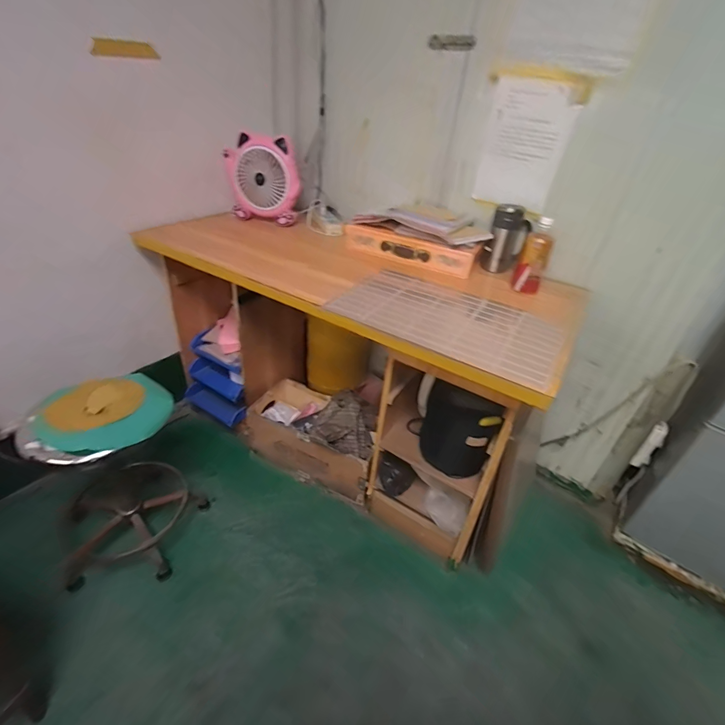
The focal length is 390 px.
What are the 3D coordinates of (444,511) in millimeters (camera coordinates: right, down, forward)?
(227, 412, 1074)

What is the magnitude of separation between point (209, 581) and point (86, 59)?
120.5 centimetres

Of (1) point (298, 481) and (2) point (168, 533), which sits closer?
(2) point (168, 533)

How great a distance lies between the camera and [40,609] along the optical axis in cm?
81.8

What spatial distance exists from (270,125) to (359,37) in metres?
0.475

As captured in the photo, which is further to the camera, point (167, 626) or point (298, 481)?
point (298, 481)

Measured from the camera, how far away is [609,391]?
3.622 ft

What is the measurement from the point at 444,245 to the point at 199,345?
859mm

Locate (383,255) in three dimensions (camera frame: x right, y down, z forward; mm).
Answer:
(60, -308, 1120)

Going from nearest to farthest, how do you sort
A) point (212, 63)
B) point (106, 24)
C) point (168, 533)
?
1. point (106, 24)
2. point (168, 533)
3. point (212, 63)

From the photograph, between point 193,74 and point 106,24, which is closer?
point 106,24

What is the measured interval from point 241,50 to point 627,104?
1.144 m

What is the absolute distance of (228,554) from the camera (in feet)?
3.521

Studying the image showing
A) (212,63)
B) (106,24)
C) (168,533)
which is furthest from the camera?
(212,63)

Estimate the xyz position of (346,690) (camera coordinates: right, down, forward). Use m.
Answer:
(-0.037, 0.748, 0.886)

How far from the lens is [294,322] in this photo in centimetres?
130.7

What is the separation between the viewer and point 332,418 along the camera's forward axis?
123.6 cm

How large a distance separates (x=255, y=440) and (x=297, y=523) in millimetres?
296

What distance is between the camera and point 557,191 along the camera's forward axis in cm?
101.9

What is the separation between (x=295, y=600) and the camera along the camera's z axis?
1.002 metres

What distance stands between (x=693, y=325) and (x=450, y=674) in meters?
1.001

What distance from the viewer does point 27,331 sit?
898 millimetres

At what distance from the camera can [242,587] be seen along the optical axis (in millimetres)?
1010
